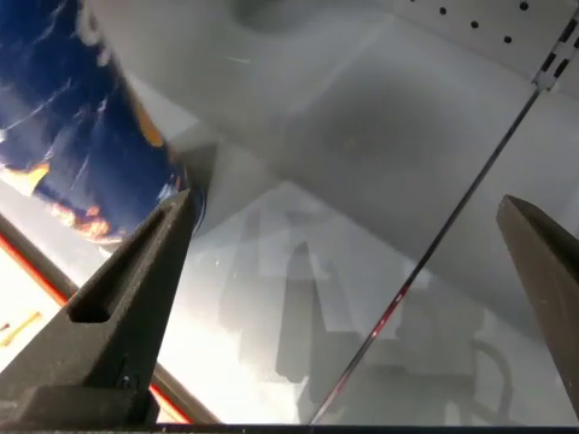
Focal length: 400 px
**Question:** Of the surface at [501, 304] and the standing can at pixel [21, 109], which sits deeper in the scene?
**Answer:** surface at [501, 304]

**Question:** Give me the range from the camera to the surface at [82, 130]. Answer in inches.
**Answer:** 5.9

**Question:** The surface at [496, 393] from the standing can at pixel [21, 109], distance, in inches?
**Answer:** 9.4

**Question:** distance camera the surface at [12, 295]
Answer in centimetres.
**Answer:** 24.2

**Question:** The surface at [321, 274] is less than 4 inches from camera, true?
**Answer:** No

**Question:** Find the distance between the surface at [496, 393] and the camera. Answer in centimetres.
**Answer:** 19.8

